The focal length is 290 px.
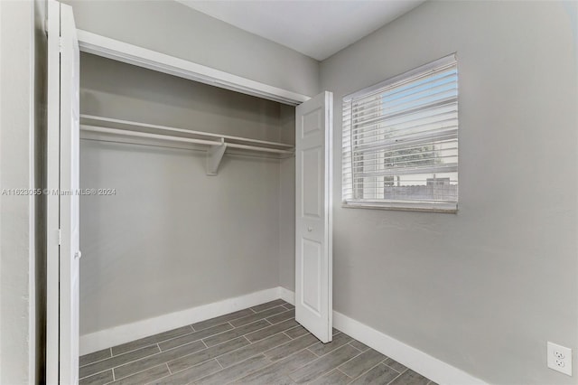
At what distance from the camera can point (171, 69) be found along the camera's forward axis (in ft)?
6.68

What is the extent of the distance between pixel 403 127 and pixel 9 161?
2258 millimetres

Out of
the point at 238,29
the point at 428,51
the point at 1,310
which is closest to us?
the point at 1,310

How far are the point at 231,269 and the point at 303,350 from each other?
1135 mm

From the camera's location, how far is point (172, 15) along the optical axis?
6.62 feet

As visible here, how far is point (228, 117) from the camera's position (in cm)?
305

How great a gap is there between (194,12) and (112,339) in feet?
8.63

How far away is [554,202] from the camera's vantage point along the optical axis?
4.72 ft

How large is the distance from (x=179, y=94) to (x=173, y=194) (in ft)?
3.13

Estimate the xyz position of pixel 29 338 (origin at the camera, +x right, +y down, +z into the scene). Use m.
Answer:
(-1.07, 0.60, 1.18)

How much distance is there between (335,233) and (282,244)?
2.95ft

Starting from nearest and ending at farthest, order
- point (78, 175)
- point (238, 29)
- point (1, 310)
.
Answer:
point (1, 310) → point (78, 175) → point (238, 29)

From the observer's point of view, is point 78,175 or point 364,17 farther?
point 364,17

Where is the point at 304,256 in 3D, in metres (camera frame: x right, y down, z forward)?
(0.15, 0.59, 2.66)

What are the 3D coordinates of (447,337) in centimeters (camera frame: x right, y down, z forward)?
(104, 95, 186)

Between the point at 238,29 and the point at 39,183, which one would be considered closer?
the point at 39,183

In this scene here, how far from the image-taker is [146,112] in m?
2.53

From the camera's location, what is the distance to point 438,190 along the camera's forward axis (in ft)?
6.34

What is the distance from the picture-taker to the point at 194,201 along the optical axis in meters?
2.79

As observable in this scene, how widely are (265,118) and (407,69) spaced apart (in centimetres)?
169

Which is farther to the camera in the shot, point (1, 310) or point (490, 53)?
point (490, 53)

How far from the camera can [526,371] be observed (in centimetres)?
152

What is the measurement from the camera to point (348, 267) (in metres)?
2.58
